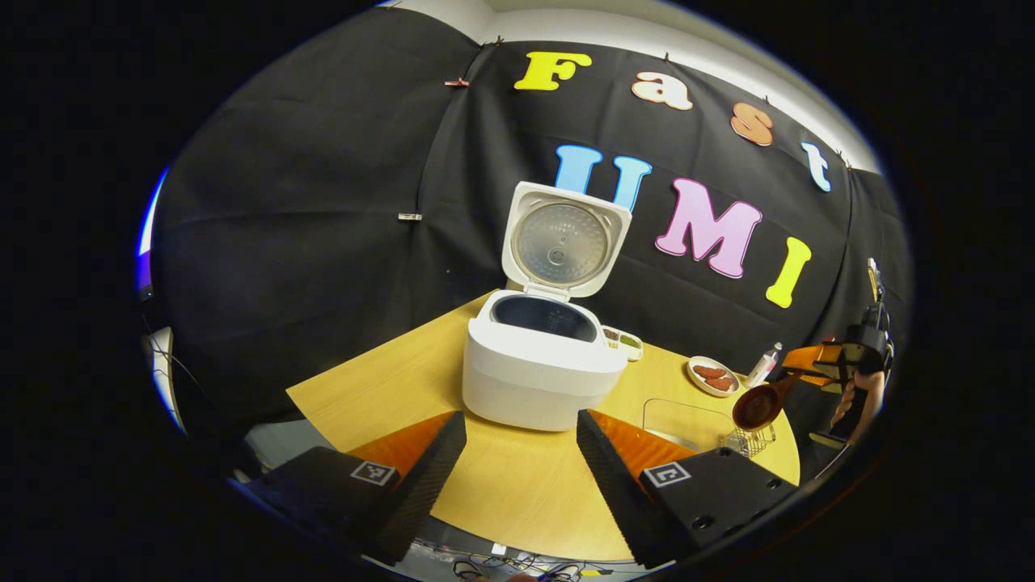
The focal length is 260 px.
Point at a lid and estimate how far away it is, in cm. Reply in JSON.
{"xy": [566, 227], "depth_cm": 49.5}
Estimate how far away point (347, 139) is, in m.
0.519
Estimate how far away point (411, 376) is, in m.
0.449
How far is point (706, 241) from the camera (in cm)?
68.0
